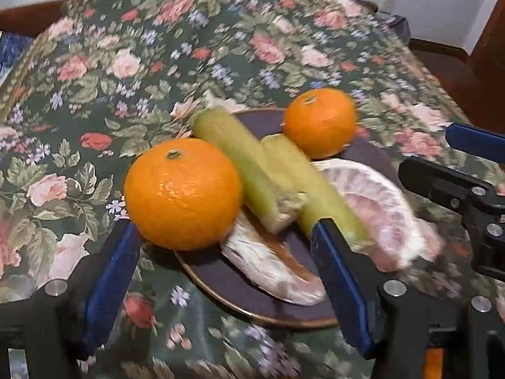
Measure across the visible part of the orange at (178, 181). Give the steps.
True span ≈ 6.1 cm
Endpoints: (164, 143), (203, 247)
Apparent span = sqrt((203 - 164)^2 + (247 - 143)^2) = 111 px
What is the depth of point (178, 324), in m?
0.164
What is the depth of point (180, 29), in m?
0.382
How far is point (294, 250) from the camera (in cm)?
20.6
